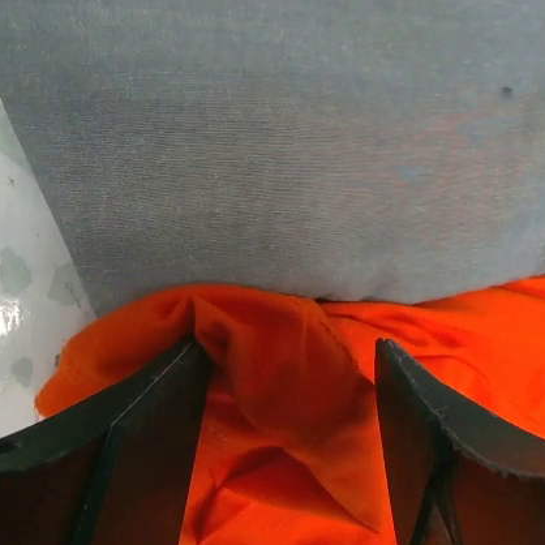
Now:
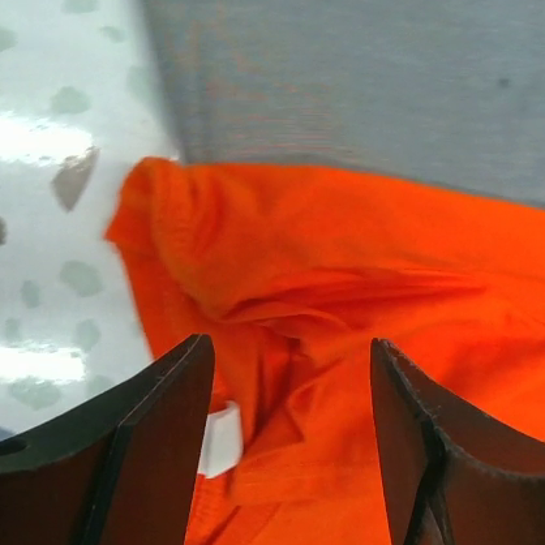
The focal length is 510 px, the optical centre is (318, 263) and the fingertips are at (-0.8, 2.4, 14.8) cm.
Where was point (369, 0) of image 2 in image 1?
out of view
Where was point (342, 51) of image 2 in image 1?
[290, 67]
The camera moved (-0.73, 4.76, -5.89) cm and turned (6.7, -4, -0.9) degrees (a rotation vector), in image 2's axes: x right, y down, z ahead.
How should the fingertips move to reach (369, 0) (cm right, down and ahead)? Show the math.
In image 1: out of view, so can't triangulate
Depth by eye: about 21.2 cm
Right of the camera = (x - centre x) * depth / focal length = (369 - 318) * 21.2 / 510 = 2.1 cm
Down from the camera = (y - centre y) * depth / focal length = (0 - 263) * 21.2 / 510 = -10.9 cm
Offset = (right, down, depth) - fingertips = (2.1, -10.9, 21.2) - (-0.8, 2.4, 14.8) = (2.9, -13.3, 6.4) cm
If I closed now, would that point be between the fingertips? no
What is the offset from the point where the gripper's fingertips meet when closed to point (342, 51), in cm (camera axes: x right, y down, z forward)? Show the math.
In image 1: (290, 67)
Lens distortion: small
Corrected for the turn = (290, 67) rotated by (-6.7, 4, 0.9) degrees = (329, 133)
Shift in y = 133 - 51 = 82 px
Pixels from centre = 133 - 263 = -130 px
Depth = (focal length * move down - pixels from centre * move ahead) / shift = (510 * 4.76 - (-130) * (-5.89)) / 82 = (2427.6 - 765.7) / 82 = 1661.9 / 82 = 20.3 cm
Right of the camera = (x - centre x) * depth / focal length = (342 - 318) * 20.3 / 510 = 1.0 cm
Down from the camera = (y - centre y) * depth / focal length = (51 - 263) * 20.3 / 510 = -8.4 cm
Offset = (right, down, depth) - fingertips = (1.0, -8.4, 20.3) - (-0.8, 2.4, 14.8) = (1.8, -10.8, 5.5) cm
If I closed now, would that point be between the fingertips? no
